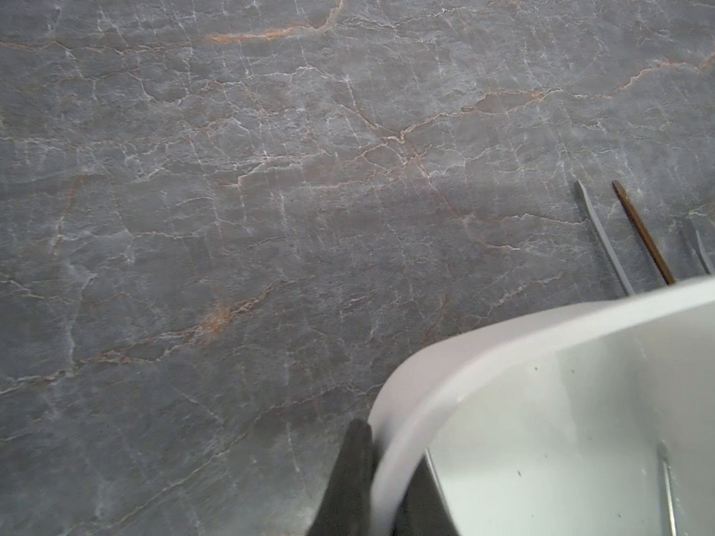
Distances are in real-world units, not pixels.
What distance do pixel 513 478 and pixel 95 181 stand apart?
0.265 metres

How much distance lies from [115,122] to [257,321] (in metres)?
0.132

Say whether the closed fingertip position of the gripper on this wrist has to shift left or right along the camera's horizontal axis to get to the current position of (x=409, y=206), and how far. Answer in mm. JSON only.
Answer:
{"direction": "right", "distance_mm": 29}

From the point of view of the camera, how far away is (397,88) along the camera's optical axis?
20.9cm

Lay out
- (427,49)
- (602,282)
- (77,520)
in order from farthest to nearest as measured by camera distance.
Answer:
(427,49)
(602,282)
(77,520)

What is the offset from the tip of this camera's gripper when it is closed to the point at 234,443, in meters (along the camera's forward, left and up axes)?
(0.050, 0.062, -0.028)

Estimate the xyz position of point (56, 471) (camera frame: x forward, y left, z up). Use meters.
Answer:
(0.134, 0.127, -0.081)

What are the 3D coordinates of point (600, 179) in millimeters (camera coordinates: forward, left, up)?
(221, -187, 63)

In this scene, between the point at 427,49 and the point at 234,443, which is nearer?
the point at 234,443

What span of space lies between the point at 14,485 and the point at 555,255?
0.299 metres

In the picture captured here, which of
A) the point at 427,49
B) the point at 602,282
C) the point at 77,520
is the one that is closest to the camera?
the point at 77,520

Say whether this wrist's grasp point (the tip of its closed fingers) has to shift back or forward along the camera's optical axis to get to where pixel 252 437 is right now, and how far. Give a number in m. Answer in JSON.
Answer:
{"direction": "forward", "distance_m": 0.052}

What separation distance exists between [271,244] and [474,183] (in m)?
0.138

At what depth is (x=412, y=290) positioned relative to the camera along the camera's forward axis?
0.581ft

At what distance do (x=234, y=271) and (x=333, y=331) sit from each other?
2.39 inches

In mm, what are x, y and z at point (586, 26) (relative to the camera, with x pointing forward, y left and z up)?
(261, -208, 206)

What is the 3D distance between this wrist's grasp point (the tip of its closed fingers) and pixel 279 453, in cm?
7.5

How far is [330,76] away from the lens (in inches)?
7.95

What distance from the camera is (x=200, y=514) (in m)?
0.138

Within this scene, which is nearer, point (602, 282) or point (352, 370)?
point (352, 370)

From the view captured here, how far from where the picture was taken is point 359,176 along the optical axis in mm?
188

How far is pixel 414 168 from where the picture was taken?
0.644 feet

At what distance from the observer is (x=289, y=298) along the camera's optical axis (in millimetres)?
165

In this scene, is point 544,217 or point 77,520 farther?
point 544,217

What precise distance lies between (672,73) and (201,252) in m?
0.428

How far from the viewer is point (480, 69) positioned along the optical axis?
226 millimetres

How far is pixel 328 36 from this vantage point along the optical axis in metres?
0.209
